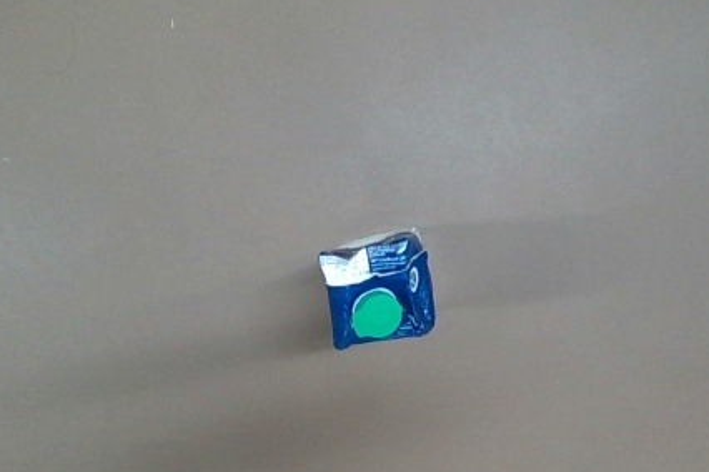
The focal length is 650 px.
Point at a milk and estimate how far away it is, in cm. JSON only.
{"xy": [378, 298], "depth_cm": 43.2}
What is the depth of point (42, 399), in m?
0.632
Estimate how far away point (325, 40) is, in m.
0.602
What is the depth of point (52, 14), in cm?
59.1
